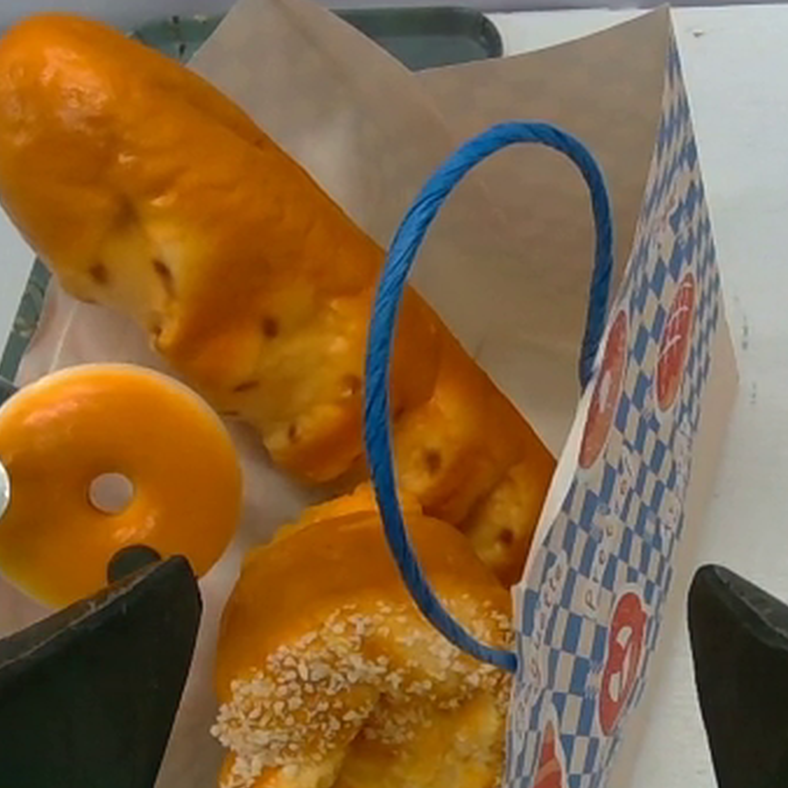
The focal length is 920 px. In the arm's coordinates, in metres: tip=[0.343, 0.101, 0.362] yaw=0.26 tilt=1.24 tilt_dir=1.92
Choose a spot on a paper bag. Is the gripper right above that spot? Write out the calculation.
Paper bag: pixel (507, 252)
Spot straight below the gripper: (569, 686)
Offset right in the picture ~ -0.033 m
Offset up in the picture ~ 0.194 m
Picture right, in the arm's axes = (cos(yaw), sin(yaw)) = (cos(0.26), sin(0.26)) = (0.966, 0.257)
Picture up, in the arm's axes = (-sin(yaw), cos(yaw)) = (-0.257, 0.966)
Move = offset right * picture right + offset up * picture up = -0.033 * (0.966, 0.257) + 0.194 * (-0.257, 0.966) = (-0.082, 0.179) m
Target = tip + move = (0.343, 0.101) + (-0.082, 0.179) = (0.261, 0.280) m
Distance to move = sqrt((-0.082)**2 + 0.179**2) = 0.197 m
Lined up (within 0.02 m)? 0.197 >= 0.02, so no
